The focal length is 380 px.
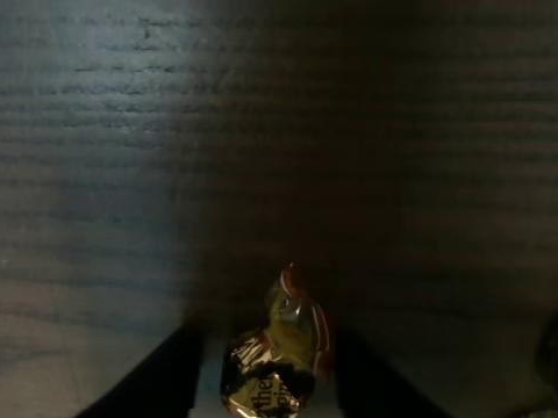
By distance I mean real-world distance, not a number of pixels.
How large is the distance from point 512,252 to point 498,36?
0.152 ft

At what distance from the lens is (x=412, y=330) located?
9.4 centimetres

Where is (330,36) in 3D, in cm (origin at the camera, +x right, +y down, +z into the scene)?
(1.0, -3.2, 7.1)

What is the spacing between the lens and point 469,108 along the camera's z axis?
7.6cm

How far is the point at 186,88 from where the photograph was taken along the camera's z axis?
0.074 m

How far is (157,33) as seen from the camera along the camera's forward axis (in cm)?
7.0

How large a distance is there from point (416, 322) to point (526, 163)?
0.043 metres

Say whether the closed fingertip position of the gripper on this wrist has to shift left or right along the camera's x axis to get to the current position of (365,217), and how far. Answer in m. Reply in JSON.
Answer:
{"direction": "right", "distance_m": 0.021}

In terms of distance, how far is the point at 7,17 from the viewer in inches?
2.71

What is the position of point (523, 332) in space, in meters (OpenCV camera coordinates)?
(0.060, 0.031, 0.094)

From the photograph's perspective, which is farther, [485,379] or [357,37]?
[485,379]

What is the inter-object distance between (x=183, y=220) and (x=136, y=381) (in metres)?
0.033

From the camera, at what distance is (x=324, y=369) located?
73 mm

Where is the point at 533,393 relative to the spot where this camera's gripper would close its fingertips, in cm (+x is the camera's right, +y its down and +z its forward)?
(6.9, 1.7, 0.2)

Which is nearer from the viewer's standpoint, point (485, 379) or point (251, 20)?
point (251, 20)

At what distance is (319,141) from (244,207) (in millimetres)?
21

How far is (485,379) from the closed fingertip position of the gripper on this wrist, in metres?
0.057

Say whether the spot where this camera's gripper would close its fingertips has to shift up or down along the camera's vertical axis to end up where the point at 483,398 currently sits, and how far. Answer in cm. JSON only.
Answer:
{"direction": "down", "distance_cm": 1.9}

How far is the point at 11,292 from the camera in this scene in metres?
0.089

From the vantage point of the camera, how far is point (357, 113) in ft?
0.249

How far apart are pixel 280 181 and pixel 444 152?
34 mm

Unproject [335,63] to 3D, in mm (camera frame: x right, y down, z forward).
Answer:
(11, -28, 73)

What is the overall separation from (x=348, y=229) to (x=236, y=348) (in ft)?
0.116

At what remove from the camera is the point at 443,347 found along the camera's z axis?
9.6cm
